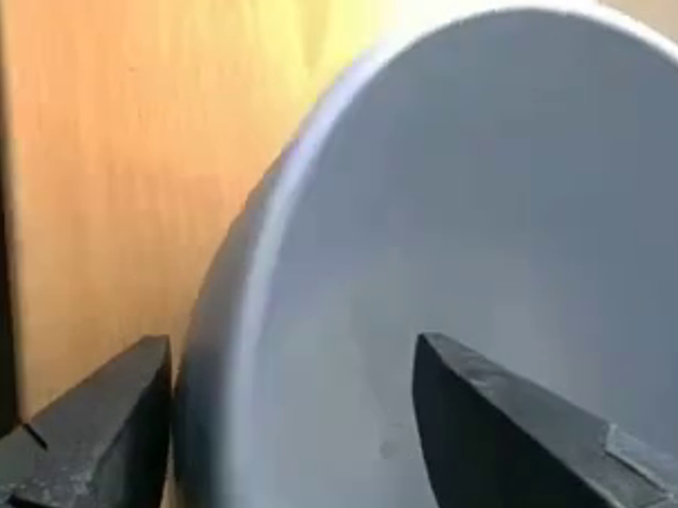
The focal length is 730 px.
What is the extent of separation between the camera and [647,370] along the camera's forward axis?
163mm

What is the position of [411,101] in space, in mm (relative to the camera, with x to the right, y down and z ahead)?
(12, -26, 127)

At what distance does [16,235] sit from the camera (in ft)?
0.477

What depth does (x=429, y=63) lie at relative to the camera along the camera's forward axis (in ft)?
0.401

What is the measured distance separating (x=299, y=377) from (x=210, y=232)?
0.153 ft

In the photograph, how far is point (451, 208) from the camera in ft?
0.504

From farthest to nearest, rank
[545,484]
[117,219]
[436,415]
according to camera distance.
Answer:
[117,219] > [436,415] > [545,484]

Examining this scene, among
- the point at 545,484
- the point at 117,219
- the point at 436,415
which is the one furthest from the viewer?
the point at 117,219

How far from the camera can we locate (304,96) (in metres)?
0.192

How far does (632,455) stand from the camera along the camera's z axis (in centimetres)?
7.4

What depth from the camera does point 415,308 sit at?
0.518 feet

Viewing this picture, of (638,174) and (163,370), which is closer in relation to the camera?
(163,370)

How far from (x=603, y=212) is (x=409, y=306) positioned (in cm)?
4.6

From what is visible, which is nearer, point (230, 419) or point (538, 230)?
point (230, 419)

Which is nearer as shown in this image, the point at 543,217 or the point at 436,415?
the point at 436,415

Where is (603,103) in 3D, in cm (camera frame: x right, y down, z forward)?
(5.1, -2.9, 14.8)

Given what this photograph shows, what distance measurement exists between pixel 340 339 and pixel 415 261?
24mm

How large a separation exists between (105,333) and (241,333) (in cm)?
7.4

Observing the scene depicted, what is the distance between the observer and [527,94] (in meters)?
0.142

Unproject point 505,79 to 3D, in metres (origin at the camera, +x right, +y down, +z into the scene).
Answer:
(0.030, -0.032, 0.137)

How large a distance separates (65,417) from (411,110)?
0.265ft

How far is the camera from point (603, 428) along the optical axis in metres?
0.079

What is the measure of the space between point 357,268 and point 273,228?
0.057 metres
